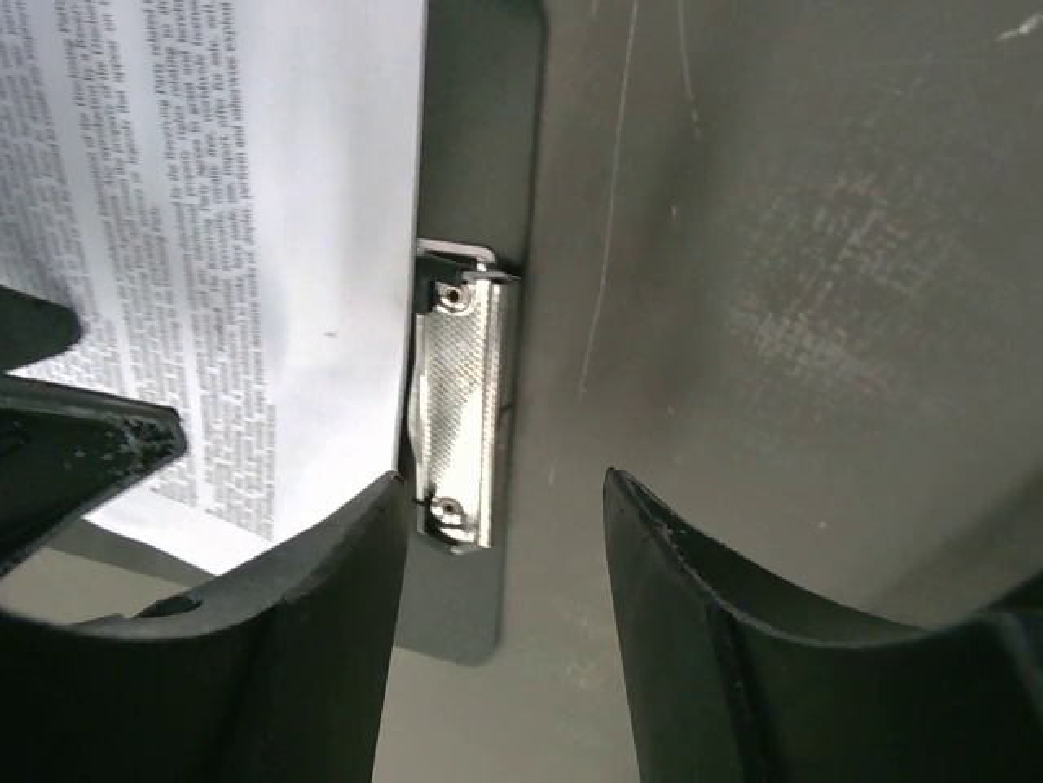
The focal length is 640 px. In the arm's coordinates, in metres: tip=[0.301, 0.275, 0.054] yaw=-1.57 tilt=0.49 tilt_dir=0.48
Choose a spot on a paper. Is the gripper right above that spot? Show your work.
Paper: at (212, 243)
Where the gripper would land: (541, 408)
Gap right in the picture ≈ -0.096 m
Gap up in the picture ≈ 0.042 m
Picture right, in the arm's axes = (cos(yaw), sin(yaw)) = (cos(-1.57), sin(-1.57)) = (0.001, -1.000)
Picture up, in the arm's axes = (-sin(yaw), cos(yaw)) = (1.000, 0.001)
Move = gap right × picture right + gap up × picture up = -0.096 × (0.001, -1.000) + 0.042 × (1.000, 0.001) = (0.042, 0.096) m
Target = tip + move = (0.301, 0.275) + (0.042, 0.096) = (0.343, 0.371) m
Length of the move = √(0.042² + 0.096²) = 0.105 m
Lined up (within 0.02 m)? 0.105 ≥ 0.02, so no
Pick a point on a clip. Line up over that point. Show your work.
Clip: at (463, 400)
Where the gripper would land: (541, 408)
Gap right in the picture ≈ -0.022 m
Gap up in the picture ≈ 0.001 m
Picture right, in the arm's axes = (cos(yaw), sin(yaw)) = (cos(-1.57), sin(-1.57)) = (0.001, -1.000)
Picture up, in the arm's axes = (-sin(yaw), cos(yaw)) = (1.000, 0.001)
Move = gap right × picture right + gap up × picture up = -0.022 × (0.001, -1.000) + 0.001 × (1.000, 0.001) = (0.001, 0.022) m
Target = tip + move = (0.301, 0.275) + (0.001, 0.022) = (0.302, 0.297) m
Length of the move = √(0.001² + 0.022²) = 0.022 m
Already lined up (within 0.02 m)? 0.022 ≥ 0.02, so no
